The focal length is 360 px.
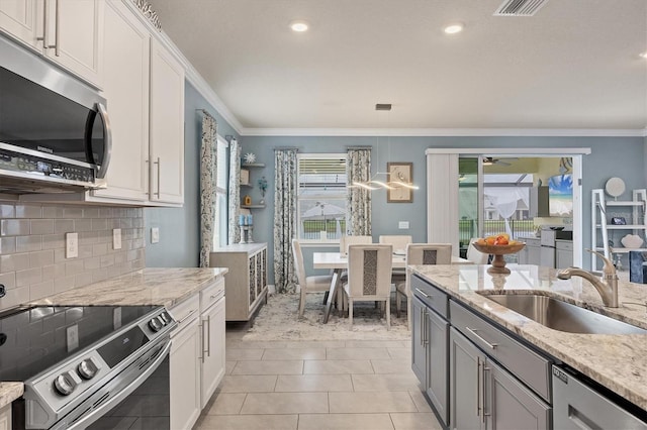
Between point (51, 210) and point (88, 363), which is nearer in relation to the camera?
point (88, 363)

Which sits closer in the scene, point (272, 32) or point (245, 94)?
point (272, 32)

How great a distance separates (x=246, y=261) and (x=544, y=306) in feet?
9.41

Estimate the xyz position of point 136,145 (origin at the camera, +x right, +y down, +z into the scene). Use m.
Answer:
(-1.00, -0.37, 1.94)

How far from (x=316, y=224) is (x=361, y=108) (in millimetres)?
2165

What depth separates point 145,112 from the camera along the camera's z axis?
2.02 meters

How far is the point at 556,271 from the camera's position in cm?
241

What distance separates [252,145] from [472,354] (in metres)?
4.96

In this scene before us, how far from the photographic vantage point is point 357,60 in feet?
10.8

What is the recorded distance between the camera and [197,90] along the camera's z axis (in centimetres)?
376

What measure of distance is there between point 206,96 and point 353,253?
239 cm

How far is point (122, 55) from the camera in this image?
5.94 feet

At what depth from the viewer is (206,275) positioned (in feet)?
7.75

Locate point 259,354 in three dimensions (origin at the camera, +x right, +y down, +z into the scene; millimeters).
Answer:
(-583, 1272, 3275)

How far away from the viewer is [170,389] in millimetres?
1618

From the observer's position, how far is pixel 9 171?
1.08 meters

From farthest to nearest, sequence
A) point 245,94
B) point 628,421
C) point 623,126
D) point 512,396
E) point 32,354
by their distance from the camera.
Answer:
point 623,126
point 245,94
point 512,396
point 32,354
point 628,421

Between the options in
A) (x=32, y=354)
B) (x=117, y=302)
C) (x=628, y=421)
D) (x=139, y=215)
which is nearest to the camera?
(x=628, y=421)

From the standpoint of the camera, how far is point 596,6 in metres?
2.46

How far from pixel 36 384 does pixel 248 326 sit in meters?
3.35

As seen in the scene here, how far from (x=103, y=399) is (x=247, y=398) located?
5.31 feet

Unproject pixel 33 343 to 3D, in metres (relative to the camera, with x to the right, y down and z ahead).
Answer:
(-0.90, 0.40, 1.12)
